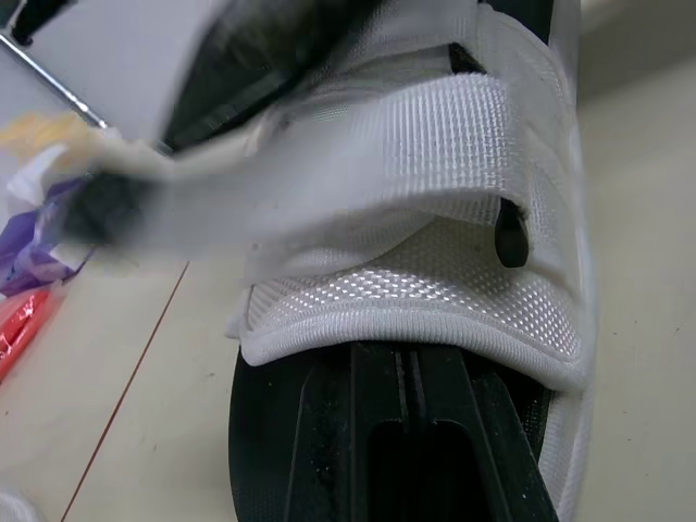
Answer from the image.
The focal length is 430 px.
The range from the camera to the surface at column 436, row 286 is 2.7 inches.
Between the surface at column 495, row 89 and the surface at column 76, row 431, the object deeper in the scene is the surface at column 76, row 431.
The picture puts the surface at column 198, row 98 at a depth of 3.4 inches.
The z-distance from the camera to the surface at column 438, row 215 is 2.8 inches.
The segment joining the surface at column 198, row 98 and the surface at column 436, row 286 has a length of 2.4 inches.
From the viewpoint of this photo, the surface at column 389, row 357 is 2.6 inches away.
